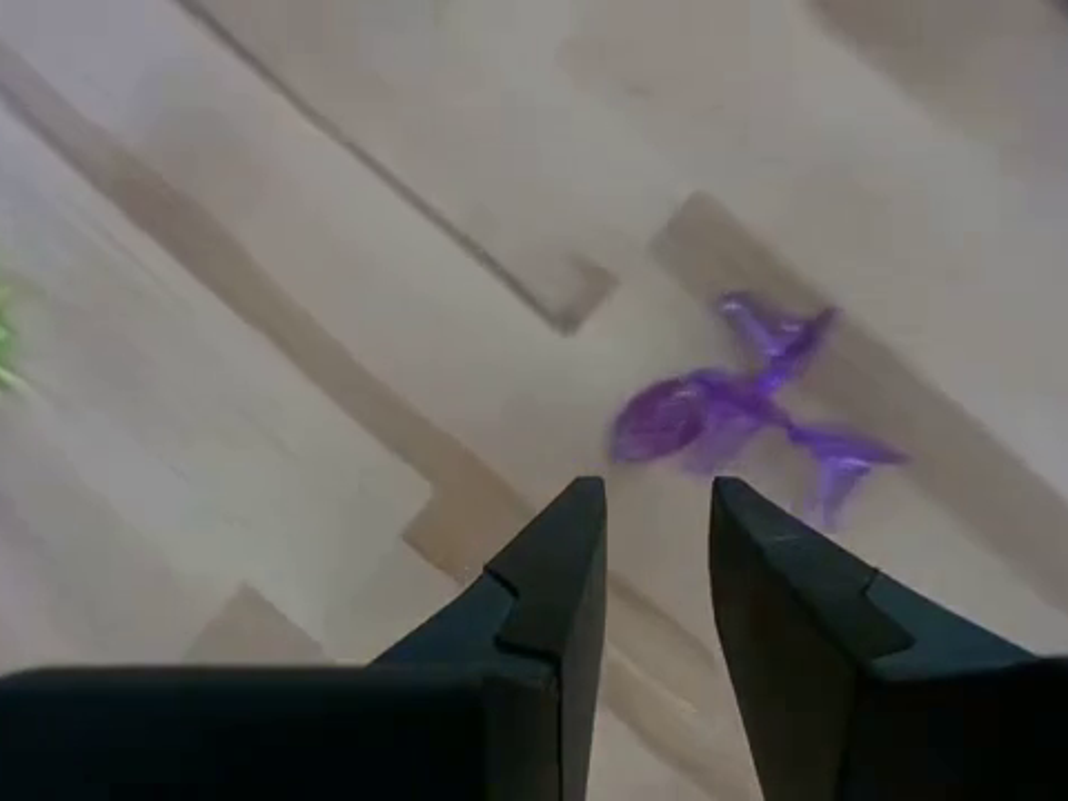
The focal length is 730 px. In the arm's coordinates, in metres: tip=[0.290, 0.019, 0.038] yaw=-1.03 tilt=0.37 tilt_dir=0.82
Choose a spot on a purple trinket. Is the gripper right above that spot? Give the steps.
Purple trinket: pixel (753, 417)
Where the gripper would land: (674, 481)
Error right in the image ≈ 0.017 m
Error up in the image ≈ 0.014 m
Image right, in the arm's axes = (cos(yaw), sin(yaw)) = (cos(-1.03), sin(-1.03)) = (0.515, -0.857)
Image up, in the arm's axes = (-sin(yaw), cos(yaw)) = (0.857, 0.515)
Move = error right × image right + error up × image up = 0.017 × (0.515, -0.857) + 0.014 × (0.857, 0.515) = (0.021, -0.007) m
New position = tip + move = (0.290, 0.019) + (0.021, -0.007) = (0.311, 0.012) m
Distance to move = √(0.021² + (-0.007)²) = 0.022 m
Lined up (within 0.02 m)? 0.022 ≥ 0.02, so no
